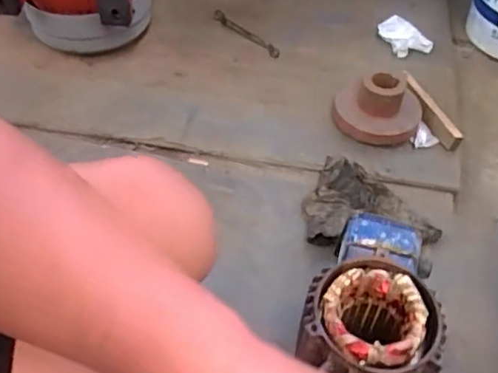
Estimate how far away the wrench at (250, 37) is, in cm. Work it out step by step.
Edges: (213, 13), (279, 56)
True size parallel to the image plane ≈ 17.2 cm
Apparent size = √((279 − 213)² + (56 − 13)²) = 79 px
Focal length ≈ 580 px
Depth = focal length × true size ÷ apparent size = 580 × 17.2 ÷ 79 = 126.3 cm
